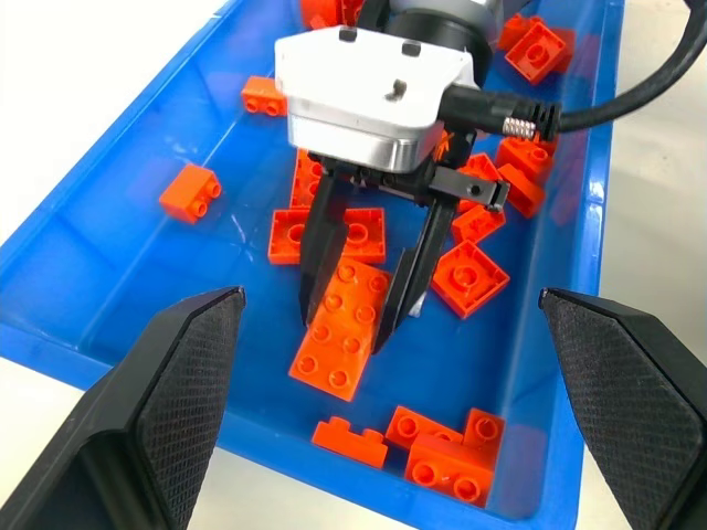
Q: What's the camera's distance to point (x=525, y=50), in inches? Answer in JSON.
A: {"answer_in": 11.4}
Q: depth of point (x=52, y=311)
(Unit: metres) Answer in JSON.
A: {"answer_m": 0.192}
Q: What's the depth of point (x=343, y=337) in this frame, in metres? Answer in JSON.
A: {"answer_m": 0.198}
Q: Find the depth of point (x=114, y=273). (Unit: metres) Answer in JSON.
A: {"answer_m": 0.221}
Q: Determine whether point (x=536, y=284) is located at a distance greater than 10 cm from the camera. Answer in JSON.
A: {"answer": true}
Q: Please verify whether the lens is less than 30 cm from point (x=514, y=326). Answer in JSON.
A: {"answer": true}
